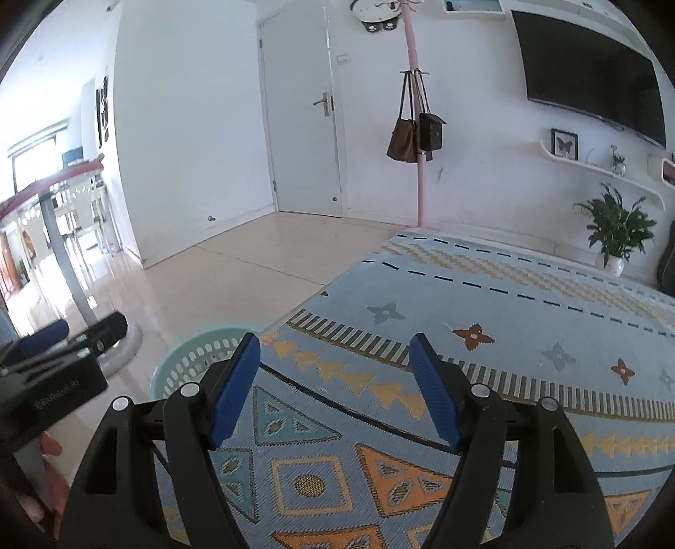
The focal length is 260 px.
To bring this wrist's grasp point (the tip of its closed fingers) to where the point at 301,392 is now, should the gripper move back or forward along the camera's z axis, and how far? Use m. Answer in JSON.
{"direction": "forward", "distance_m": 0.062}

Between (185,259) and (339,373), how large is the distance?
1743 millimetres

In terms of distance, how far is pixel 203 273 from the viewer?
1346 millimetres

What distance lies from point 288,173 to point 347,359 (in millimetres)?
2214

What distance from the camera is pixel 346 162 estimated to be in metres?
1.797

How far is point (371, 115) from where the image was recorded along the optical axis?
151.2cm

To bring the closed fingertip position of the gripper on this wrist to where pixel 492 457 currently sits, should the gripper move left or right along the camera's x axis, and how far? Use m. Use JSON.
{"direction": "right", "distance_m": 0.037}

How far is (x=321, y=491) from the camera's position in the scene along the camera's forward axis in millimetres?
117

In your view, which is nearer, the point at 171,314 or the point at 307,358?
the point at 307,358

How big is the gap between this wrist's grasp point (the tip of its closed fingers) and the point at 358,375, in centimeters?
8.9

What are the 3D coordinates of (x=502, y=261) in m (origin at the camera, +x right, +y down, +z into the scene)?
(0.264, -0.020, 0.355)

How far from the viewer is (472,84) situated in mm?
1059

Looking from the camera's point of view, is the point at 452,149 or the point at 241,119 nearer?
the point at 452,149

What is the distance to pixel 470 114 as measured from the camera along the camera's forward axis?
116.5 centimetres

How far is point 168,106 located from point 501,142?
224.0cm

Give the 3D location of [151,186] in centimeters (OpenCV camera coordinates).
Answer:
(-131.3, -62.2, 142.6)

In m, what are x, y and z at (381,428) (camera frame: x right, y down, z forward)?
(0.031, 0.107, 0.157)

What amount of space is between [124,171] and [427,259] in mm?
1913

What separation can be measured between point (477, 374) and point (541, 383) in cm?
6.5

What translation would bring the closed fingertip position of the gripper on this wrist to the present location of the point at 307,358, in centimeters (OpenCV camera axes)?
(-2.8, 3.9, 9.6)

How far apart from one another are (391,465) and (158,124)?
6.968 feet

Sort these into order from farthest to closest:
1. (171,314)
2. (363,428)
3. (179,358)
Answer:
1. (171,314)
2. (179,358)
3. (363,428)

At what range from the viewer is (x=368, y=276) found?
34.7 centimetres

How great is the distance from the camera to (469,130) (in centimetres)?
122.0

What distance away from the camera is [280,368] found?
0.703ft

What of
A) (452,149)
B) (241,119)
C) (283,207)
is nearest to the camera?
(452,149)
